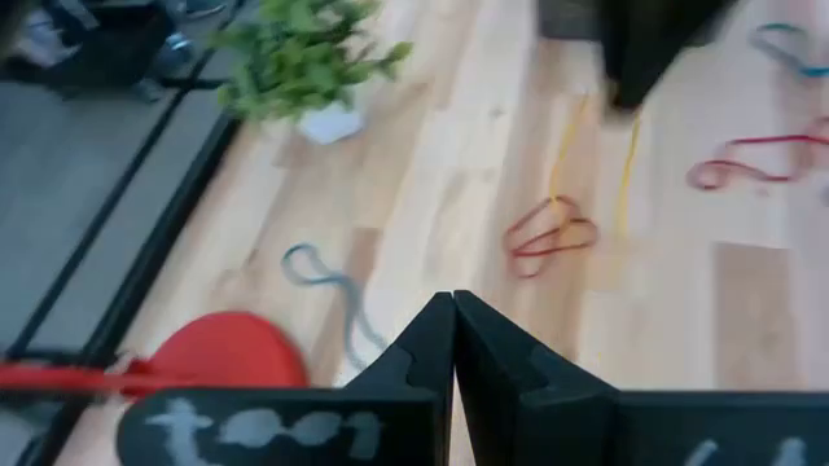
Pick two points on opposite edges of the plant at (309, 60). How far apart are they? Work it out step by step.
True size: about 13.4 cm
Edge pixels: (242, 60), (400, 60)
Apparent size = 400 - 242 = 158 px
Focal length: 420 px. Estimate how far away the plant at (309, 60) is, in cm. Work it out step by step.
Distance from the camera = focal length * true size / apparent size = 420 * 13.4 / 158 = 35.6 cm
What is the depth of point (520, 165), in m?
0.392
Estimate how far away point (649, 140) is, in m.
0.372
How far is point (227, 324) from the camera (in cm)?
35.2
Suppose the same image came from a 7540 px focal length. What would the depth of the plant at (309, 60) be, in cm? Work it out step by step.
Distance from the camera = focal length * true size / apparent size = 7540 * 13.4 / 158 = 639.5 cm
